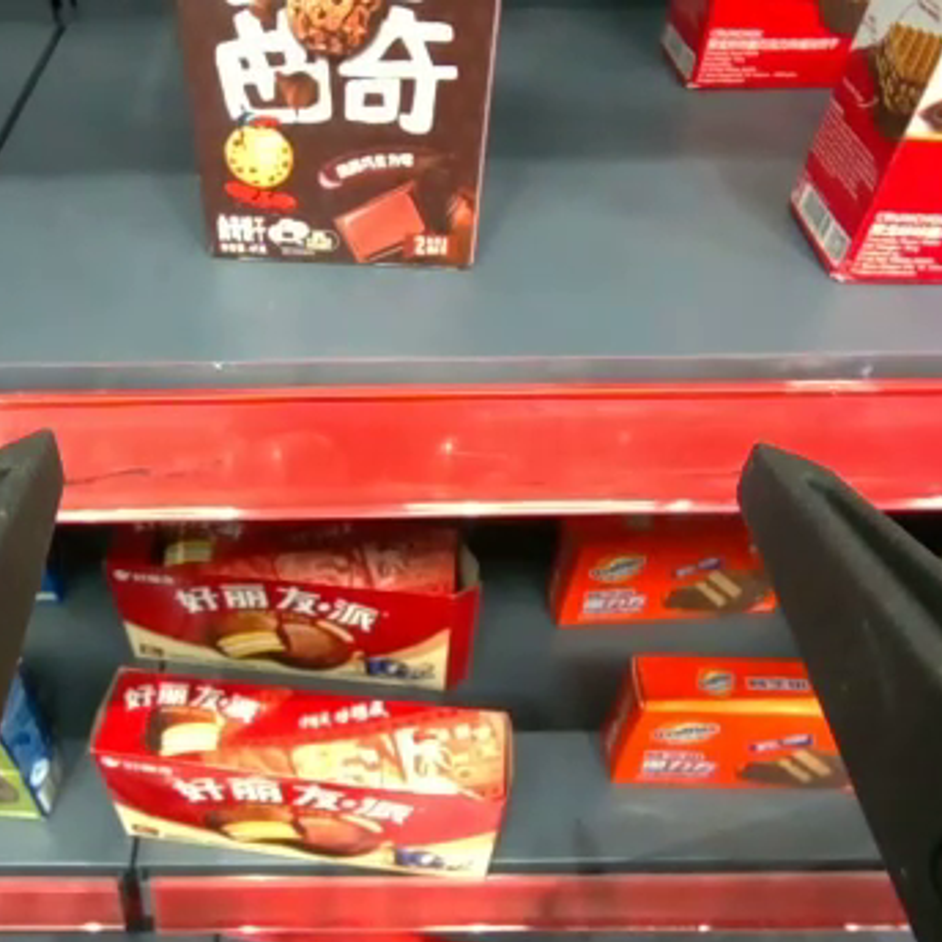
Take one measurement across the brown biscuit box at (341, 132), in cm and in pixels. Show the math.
Real size: about 9.0 cm
Edges: (195, 132), (486, 132)
Size in pixels = 486 - 195 = 291 px
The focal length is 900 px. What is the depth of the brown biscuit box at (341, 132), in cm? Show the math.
Distance from the camera = focal length * real size / size in pixels = 900 * 9.0 / 291 = 27.8 cm
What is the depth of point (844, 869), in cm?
55.2
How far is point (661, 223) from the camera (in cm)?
31.5
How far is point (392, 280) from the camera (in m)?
0.297
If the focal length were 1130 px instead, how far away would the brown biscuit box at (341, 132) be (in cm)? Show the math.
Distance from the camera = focal length * real size / size in pixels = 1130 * 9.0 / 291 = 34.9 cm
